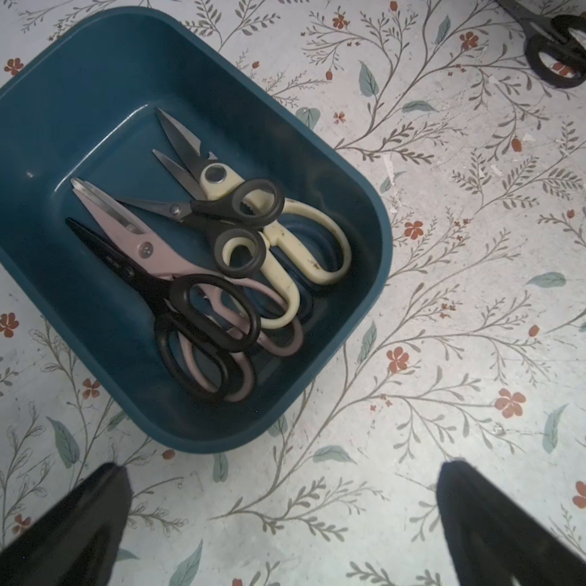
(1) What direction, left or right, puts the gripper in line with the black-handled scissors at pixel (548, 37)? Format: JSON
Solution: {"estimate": "right"}
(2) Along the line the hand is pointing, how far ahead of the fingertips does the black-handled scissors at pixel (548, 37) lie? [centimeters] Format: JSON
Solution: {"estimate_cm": 25.8}
